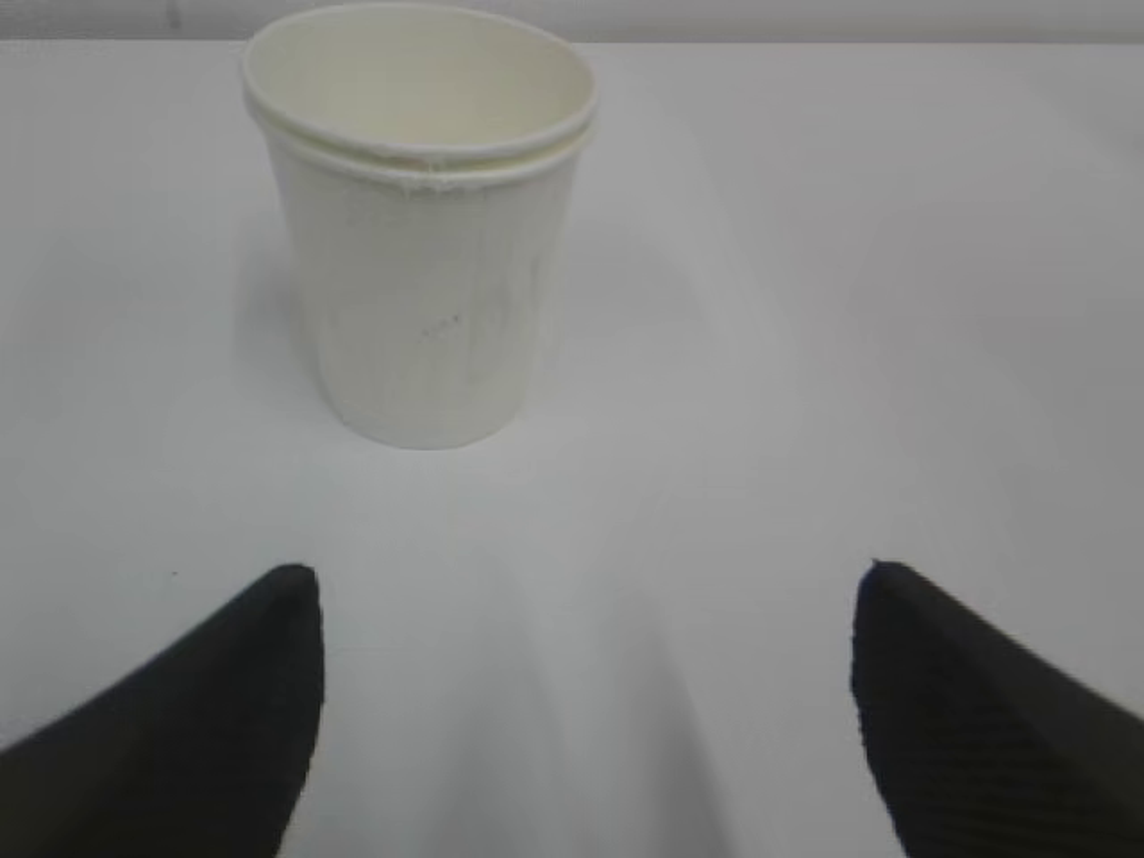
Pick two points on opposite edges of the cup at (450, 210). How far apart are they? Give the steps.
Real span ≈ 6.3 cm
Edges: (292, 252), (573, 179)
Span in the image = √((573 - 292)² + (252 - 179)²) = 290 px
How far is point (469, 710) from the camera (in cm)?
16.5
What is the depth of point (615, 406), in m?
0.234
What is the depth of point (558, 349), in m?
0.251
